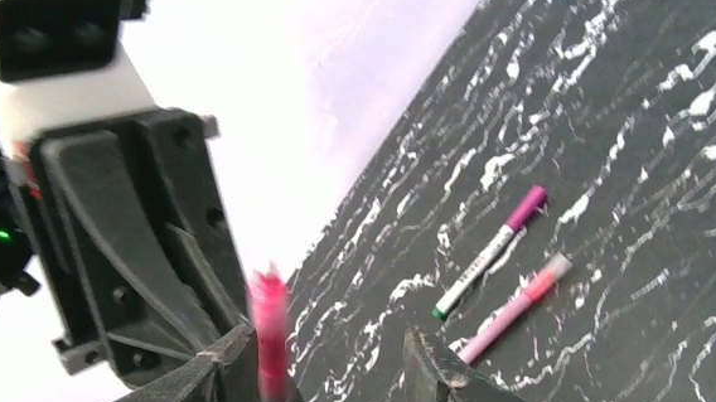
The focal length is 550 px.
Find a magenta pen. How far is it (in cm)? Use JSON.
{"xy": [535, 198], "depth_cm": 45.7}
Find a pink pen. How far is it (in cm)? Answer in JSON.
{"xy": [557, 267], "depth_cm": 40.3}
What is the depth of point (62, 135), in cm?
18.5
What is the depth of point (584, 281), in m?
0.39
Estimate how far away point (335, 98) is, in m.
0.76
